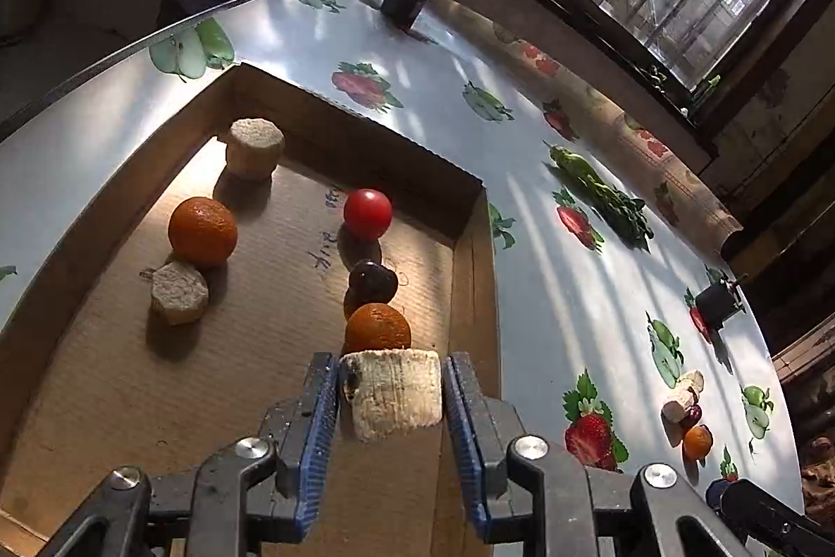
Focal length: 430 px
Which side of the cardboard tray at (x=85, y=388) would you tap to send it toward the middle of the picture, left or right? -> Left
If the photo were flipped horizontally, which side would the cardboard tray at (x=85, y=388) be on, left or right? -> Right
